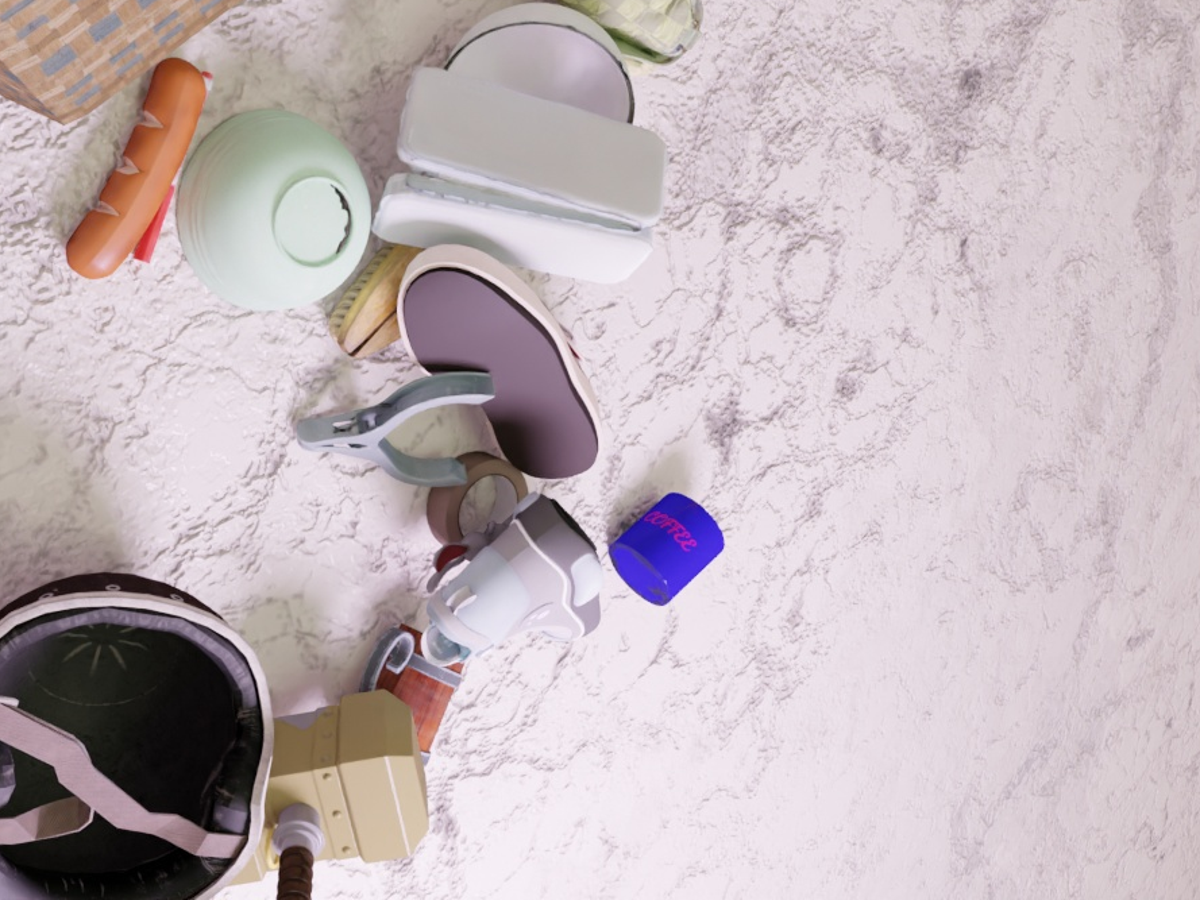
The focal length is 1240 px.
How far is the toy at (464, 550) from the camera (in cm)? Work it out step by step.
Edge pixels: (427, 583), (511, 515)
True size ≈ 9.4 cm
Size in pixels = √((511 − 427)² + (583 − 515)²) = 108 px
Distance = focal length × true size ÷ size in pixels = 1240 × 9.4 ÷ 108 = 107.9 cm
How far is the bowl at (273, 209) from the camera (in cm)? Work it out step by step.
Edge pixels: (273, 109), (273, 311)
True size ≈ 14.8 cm
Size in pixels = 311 − 109 = 202 px
Distance = focal length × true size ÷ size in pixels = 1240 × 14.8 ÷ 202 = 90.9 cm
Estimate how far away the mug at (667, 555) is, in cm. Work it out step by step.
Edge pixels: (626, 585), (705, 509)
True size ≈ 11.0 cm
Size in pixels = √((705 − 626)² + (585 − 509)²) = 110 px
Distance = focal length × true size ÷ size in pixels = 1240 × 11.0 ÷ 110 = 124.0 cm
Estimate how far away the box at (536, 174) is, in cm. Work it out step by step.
Edge pixels: (395, 146), (660, 214)
True size ≈ 20.8 cm
Size in pixels = √((660 − 395)² + (214 − 146)²) = 274 px
Distance = focal length × true size ÷ size in pixels = 1240 × 20.8 ÷ 274 = 94.1 cm
